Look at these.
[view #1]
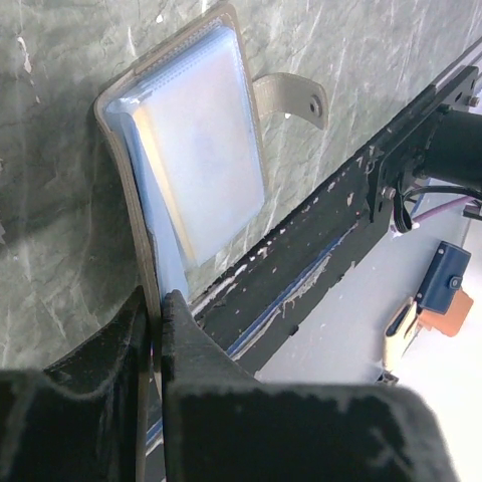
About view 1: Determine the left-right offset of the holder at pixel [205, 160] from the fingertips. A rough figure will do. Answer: The lateral move that lines the hand up with the holder at pixel [205, 160] is 2 cm to the right.
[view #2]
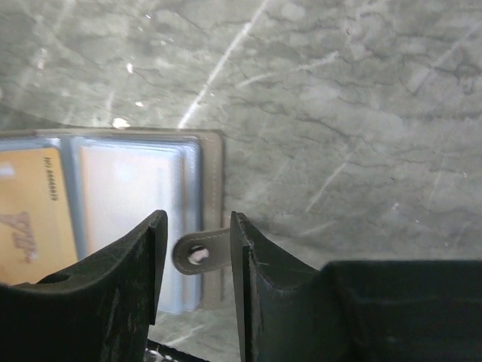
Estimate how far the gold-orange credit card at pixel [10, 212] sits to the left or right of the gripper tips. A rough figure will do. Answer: The lateral move that lines the hand up with the gold-orange credit card at pixel [10, 212] is 10 cm to the left.
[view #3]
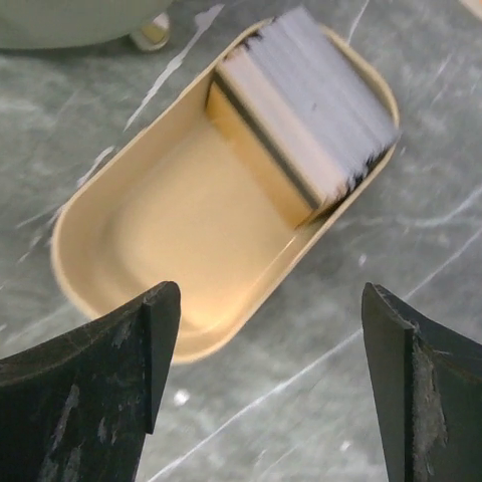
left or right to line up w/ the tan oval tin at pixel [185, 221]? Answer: Compared with the jaws, the tan oval tin at pixel [185, 221] is off to the left.
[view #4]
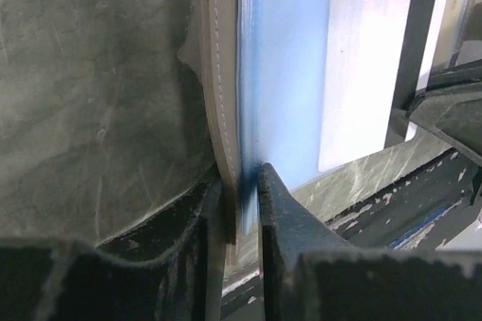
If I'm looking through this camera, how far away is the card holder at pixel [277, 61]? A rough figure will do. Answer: The distance from the camera to the card holder at pixel [277, 61] comes out to 13 cm.
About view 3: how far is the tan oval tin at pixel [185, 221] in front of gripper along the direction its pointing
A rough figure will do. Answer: The remaining forward travel before the fingers are even with the tan oval tin at pixel [185, 221] is 9 cm.
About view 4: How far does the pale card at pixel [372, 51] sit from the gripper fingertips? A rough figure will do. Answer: Distance from the fingertips to the pale card at pixel [372, 51]: 7 cm.
